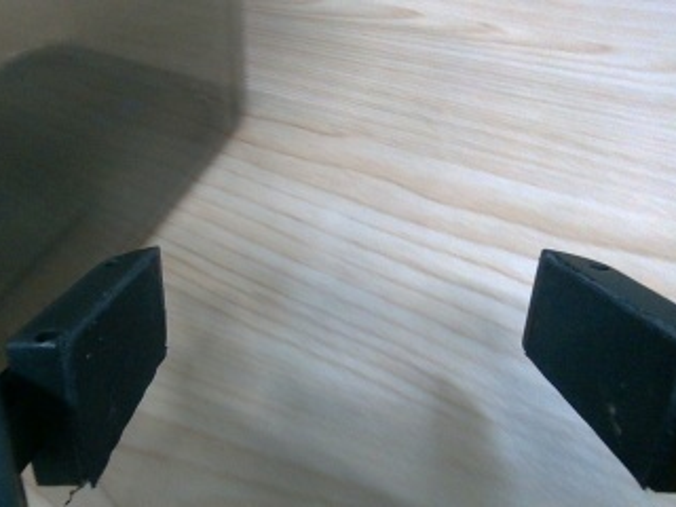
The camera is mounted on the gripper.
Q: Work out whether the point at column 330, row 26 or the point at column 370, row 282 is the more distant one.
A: point at column 330, row 26
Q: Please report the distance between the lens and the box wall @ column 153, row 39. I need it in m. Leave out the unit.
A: 0.210
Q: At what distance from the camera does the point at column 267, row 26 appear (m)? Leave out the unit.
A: 0.217
